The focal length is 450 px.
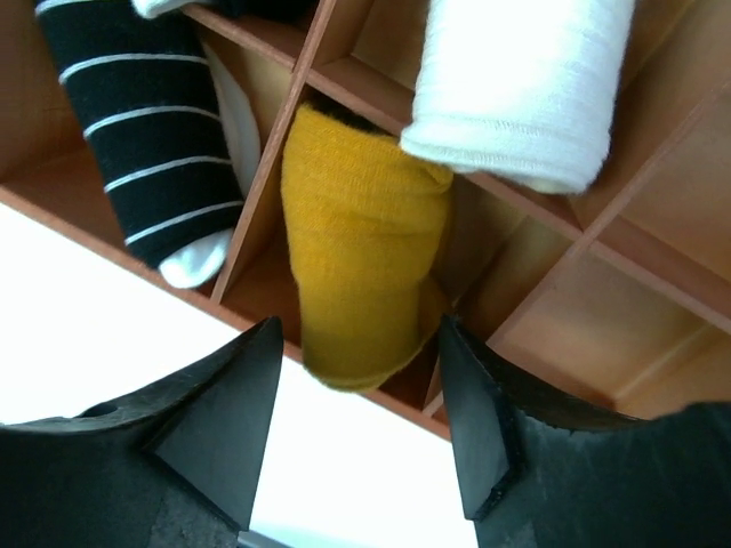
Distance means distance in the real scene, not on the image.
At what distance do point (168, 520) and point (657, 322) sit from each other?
7.00 inches

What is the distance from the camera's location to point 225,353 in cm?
10.9

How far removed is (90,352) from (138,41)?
19.7cm

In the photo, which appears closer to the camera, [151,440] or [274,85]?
[151,440]

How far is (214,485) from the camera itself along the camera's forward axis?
0.088 metres

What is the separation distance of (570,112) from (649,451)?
7.0 centimetres

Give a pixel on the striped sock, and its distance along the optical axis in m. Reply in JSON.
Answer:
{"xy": [150, 137], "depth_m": 0.138}

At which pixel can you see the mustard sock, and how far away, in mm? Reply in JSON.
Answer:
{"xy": [360, 218], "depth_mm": 122}

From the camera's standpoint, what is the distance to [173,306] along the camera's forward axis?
228mm

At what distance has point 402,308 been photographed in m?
0.141

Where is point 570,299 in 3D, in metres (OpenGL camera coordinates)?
(0.078, -0.011, -0.177)

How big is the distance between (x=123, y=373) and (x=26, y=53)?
0.186m

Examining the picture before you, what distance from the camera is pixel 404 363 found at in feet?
0.499

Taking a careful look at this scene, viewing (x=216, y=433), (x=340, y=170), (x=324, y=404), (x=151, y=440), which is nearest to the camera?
(x=151, y=440)

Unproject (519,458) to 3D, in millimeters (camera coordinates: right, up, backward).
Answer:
(21, -28, -66)

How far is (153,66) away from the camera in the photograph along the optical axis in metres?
0.137

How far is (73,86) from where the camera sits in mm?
134

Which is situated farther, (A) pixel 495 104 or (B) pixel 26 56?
(B) pixel 26 56

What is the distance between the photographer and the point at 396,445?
25.0 centimetres
